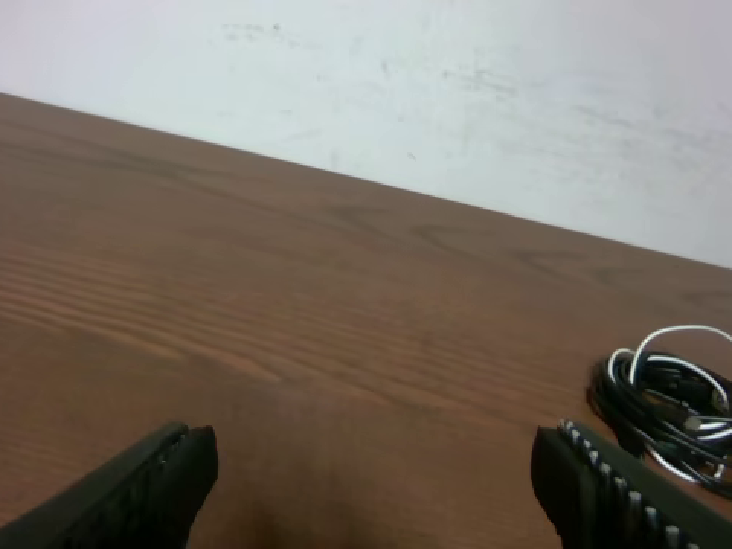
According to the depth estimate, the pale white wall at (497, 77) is 53.8 cm from the camera.
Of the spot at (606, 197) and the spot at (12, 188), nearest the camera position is the spot at (12, 188).
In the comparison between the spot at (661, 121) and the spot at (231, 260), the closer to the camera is the spot at (231, 260).
